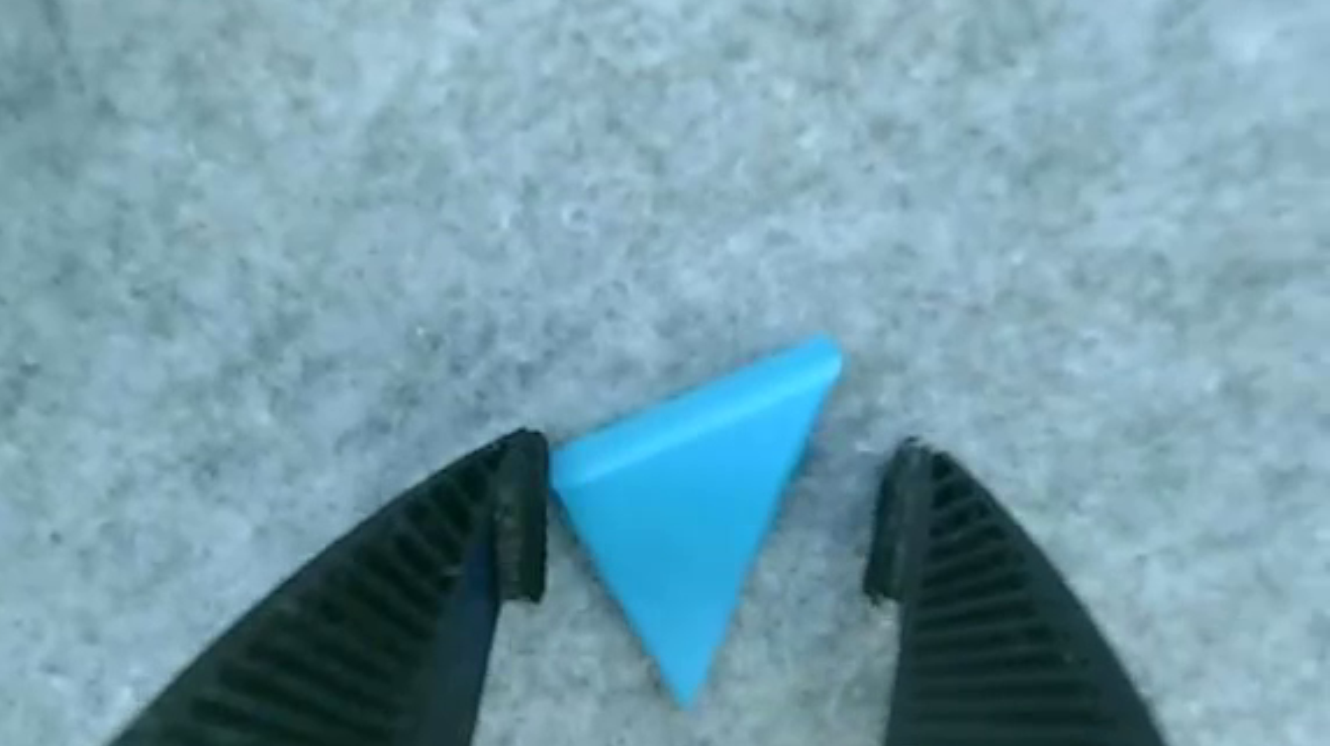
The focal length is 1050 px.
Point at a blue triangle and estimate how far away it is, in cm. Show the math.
Position in the image: (670, 491)
Endpoints: (572, 442), (766, 526)
Size in pixels = √((766 − 572)² + (526 − 442)²) = 211 px
Actual size ≈ 2.3 cm
Distance = focal length × actual size ÷ size in pixels = 1050 × 2.3 ÷ 211 = 11.4 cm
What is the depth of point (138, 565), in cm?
13.3
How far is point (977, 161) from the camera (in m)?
0.109
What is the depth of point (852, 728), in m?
0.132
